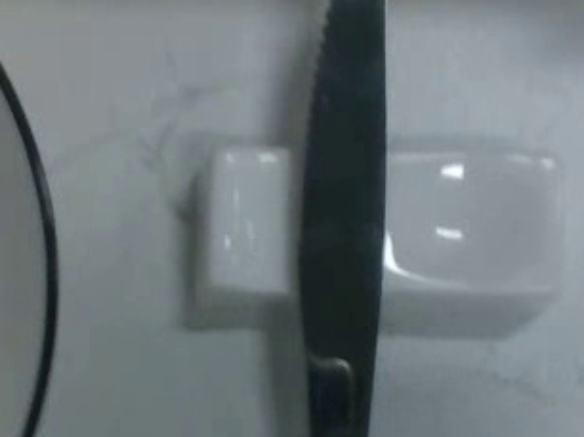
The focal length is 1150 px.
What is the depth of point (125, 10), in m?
0.245
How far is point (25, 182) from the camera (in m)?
0.226
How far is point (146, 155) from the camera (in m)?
0.241
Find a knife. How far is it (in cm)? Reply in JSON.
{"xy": [348, 140], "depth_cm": 22.7}
